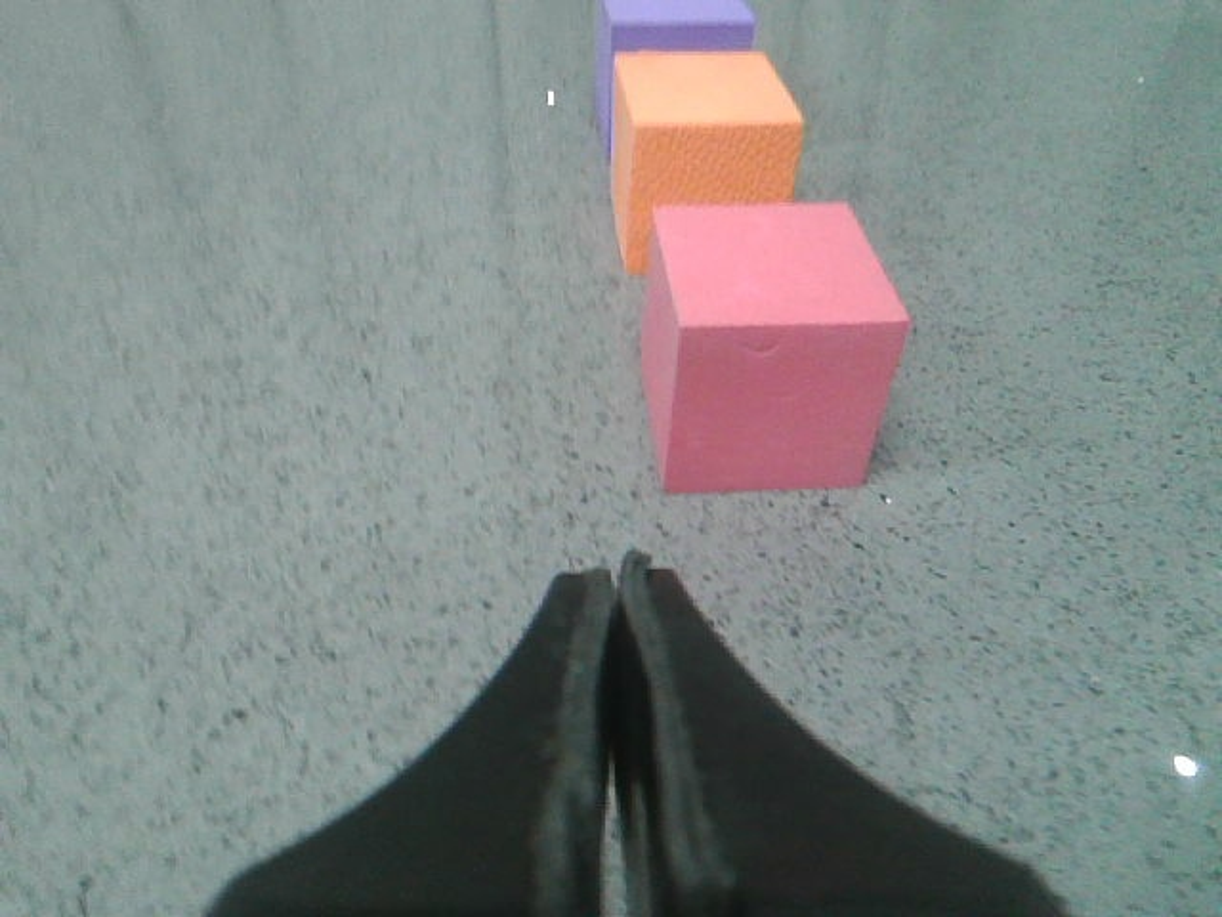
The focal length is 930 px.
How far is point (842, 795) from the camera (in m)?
0.070
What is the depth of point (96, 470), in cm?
27.2
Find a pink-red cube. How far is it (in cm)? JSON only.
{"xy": [774, 329], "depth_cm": 23.4}
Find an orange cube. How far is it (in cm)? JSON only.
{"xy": [707, 119], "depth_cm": 32.2}
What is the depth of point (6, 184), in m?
0.398
